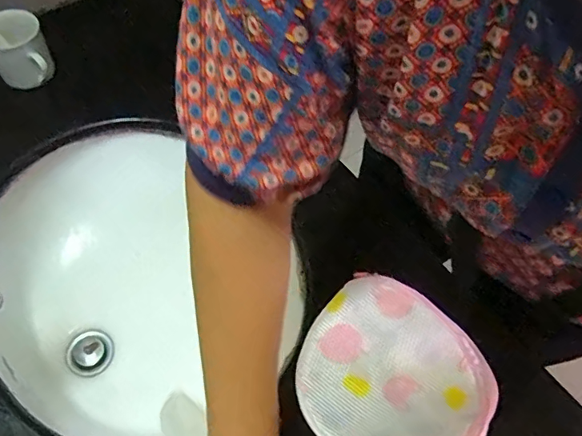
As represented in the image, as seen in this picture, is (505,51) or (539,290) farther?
(539,290)

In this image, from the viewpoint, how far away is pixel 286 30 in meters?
0.26

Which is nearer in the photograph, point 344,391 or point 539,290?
point 344,391

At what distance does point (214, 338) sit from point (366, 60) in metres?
0.23

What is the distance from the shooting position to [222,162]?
0.32 m

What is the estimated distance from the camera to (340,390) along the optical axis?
0.47 metres

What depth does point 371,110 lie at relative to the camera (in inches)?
12.98

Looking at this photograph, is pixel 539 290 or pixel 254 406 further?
pixel 539 290

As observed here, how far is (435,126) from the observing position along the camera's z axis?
29.2 centimetres

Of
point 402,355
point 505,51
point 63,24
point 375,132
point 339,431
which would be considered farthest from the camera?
point 63,24

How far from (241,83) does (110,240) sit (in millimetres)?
501

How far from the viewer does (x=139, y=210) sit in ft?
2.43

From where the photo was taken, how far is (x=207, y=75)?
1.032ft

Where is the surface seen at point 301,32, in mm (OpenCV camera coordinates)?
(5, -99, 264)

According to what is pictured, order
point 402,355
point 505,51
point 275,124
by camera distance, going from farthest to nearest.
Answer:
point 402,355 > point 275,124 > point 505,51

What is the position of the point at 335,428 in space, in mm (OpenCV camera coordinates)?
(40, 189, 438)

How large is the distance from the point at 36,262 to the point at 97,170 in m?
0.15

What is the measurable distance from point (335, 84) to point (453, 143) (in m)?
0.08

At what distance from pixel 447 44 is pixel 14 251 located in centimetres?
58.4

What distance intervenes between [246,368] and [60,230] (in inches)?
16.08

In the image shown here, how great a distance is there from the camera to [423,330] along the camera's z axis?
493 millimetres

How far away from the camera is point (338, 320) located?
499mm

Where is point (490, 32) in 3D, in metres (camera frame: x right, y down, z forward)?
(0.091, -0.085, 0.233)
